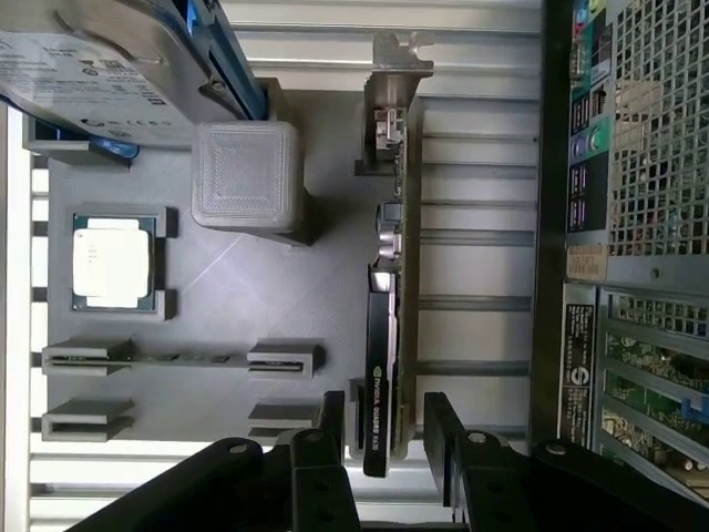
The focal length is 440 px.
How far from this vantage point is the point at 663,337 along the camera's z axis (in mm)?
186

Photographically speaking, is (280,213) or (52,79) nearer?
(280,213)

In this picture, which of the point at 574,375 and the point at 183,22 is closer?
the point at 183,22

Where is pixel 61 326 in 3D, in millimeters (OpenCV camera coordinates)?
(-172, 33, 253)

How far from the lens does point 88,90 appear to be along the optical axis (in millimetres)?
170

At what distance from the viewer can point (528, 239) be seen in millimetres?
261

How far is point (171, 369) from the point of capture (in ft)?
0.837

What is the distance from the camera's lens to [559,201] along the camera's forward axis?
24.0 cm

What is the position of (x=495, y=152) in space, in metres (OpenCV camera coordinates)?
(0.084, -0.070, 0.260)

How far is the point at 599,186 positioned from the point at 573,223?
28mm

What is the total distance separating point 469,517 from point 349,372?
0.179 meters

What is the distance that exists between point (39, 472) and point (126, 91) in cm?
23.8

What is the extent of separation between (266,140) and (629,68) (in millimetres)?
168

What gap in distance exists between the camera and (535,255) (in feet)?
0.799

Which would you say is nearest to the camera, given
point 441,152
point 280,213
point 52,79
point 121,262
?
point 280,213

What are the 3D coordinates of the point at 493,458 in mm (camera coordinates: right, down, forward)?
(32, 43, 101)

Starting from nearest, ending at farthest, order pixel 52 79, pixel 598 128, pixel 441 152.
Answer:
pixel 52 79 → pixel 598 128 → pixel 441 152

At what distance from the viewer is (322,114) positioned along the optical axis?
253 mm

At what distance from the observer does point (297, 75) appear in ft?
0.850

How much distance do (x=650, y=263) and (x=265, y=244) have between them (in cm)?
18.8

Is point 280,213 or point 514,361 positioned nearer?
point 280,213

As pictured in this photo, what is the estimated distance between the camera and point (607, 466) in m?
0.099

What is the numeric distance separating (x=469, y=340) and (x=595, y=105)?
14.2 cm
